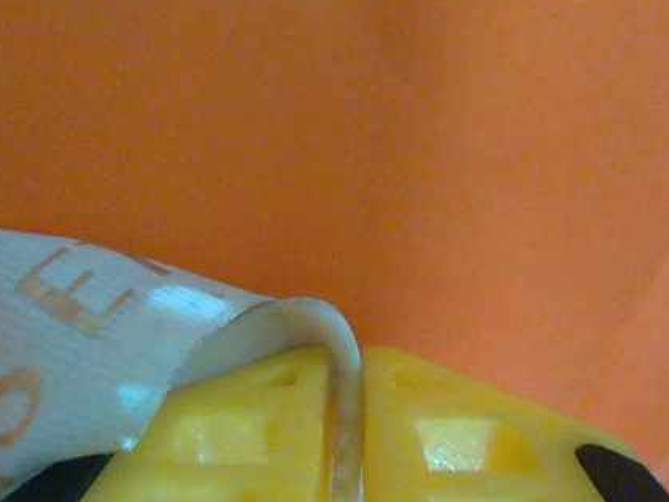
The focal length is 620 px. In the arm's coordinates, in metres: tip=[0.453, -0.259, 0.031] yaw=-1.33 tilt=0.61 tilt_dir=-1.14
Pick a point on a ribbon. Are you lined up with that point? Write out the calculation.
Ribbon: pixel (43, 331)
Spot straight below the gripper: (348, 378)
Offset right in the image ≈ -0.039 m
Offset up in the image ≈ 0.025 m
Image right, in the arm's axes = (cos(yaw), sin(yaw)) = (cos(-1.33), sin(-1.33)) = (0.238, -0.971)
Image up, in the arm's axes = (-sin(yaw), cos(yaw)) = (0.971, 0.238)
Move = offset right · image right + offset up · image up = -0.039 · (0.238, -0.971) + 0.025 · (0.971, 0.238) = (0.015, 0.044) m
Target = tip + move = (0.453, -0.259) + (0.015, 0.044) = (0.468, -0.215) m
Length of the move = √(0.015² + 0.044²) = 0.046 m
Lined up (within 0.02 m)? 0.046 ≥ 0.02, so no
